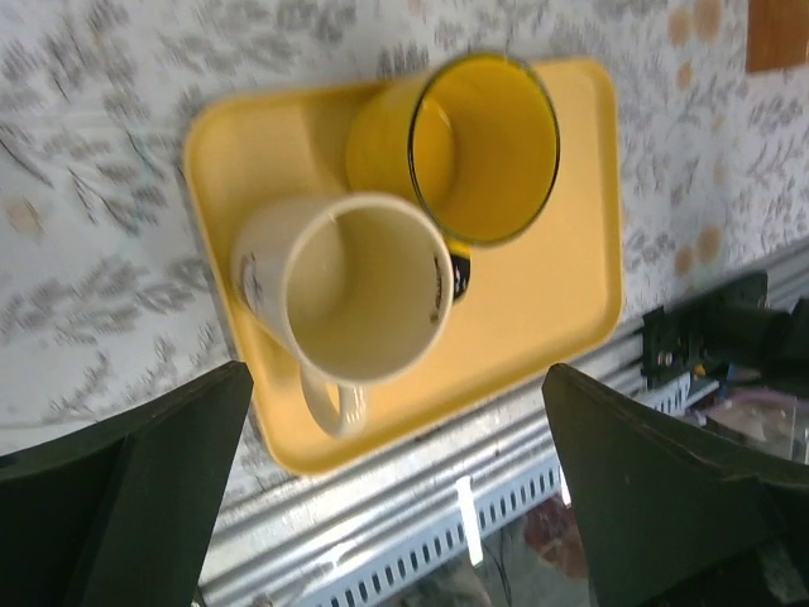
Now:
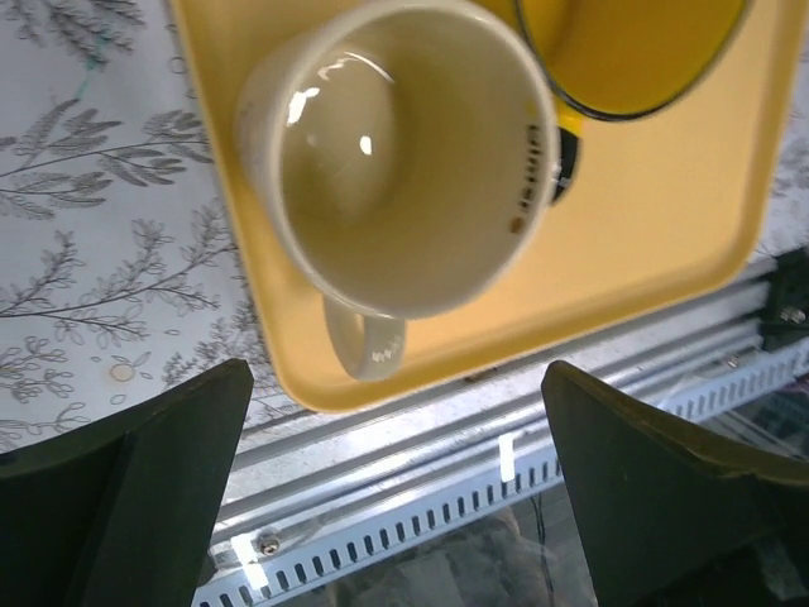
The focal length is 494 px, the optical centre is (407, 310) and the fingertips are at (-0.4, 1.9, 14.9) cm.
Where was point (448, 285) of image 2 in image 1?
[393, 360]
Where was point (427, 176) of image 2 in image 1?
[371, 287]
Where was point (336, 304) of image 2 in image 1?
[316, 381]
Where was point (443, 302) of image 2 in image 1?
[391, 372]
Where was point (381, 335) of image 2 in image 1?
[351, 400]
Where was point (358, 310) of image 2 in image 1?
[334, 381]
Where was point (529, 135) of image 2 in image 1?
[434, 264]
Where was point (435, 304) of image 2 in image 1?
[386, 373]
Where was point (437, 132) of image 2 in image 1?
[376, 258]
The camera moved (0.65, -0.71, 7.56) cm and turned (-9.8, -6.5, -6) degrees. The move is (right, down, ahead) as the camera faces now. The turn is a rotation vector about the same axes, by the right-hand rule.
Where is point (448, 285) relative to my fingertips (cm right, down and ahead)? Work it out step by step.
Same point in image 1: (393, 360)
Lens distortion: small
Corrected for the turn = (393, 360) rotated by (9.8, 6.5, 6) degrees = (448, 277)
Shift in y = 277 − 285 = -8 px, too small to triangulate
Depth ≈ 15.0 cm
Right of the camera = (x − centre x) × depth ÷ focal length = (448 − 407) × 15.0 ÷ 494 = 1.2 cm
Down from the camera = (y − centre y) × depth ÷ focal length = (285 − 310) × 15.0 ÷ 494 = -0.8 cm
Offset = (right, down, depth) − fingertips = (1.2, -0.8, 15.0) − (-0.4, 1.9, 14.9) = (1.6, -2.7, 0.1) cm
Between the fingers? no
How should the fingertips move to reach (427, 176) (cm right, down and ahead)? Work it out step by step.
Same point in image 1: (371, 287)
Lens distortion: small
Corrected for the turn = (371, 287) rotated by (9.8, 6.5, 6) degrees = (434, 200)
Shift in y = 200 − 176 = 24 px
Pixels from centre = 200 − 310 = -110 px
Depth = (focal length × move down − pixels from centre × move ahead) ÷ shift = (494 × (-0.71) − (-110) × 7.56) ÷ 24 = (-350.74 − (-831.6)) ÷ 24 = 480.86 ÷ 24 = 20.0 cm
Right of the camera = (x − centre x) × depth ÷ focal length = (427 − 407) × 20.0 ÷ 494 = 0.8 cm
Down from the camera = (y − centre y) × depth ÷ focal length = (176 − 310) × 20.0 ÷ 494 = -5.4 cm
Offset = (right, down, depth) − fingertips = (0.8, -5.4, 20.0) − (-0.4, 1.9, 14.9) = (1.2, -7.3, 5.1) cm
Between the fingers? no
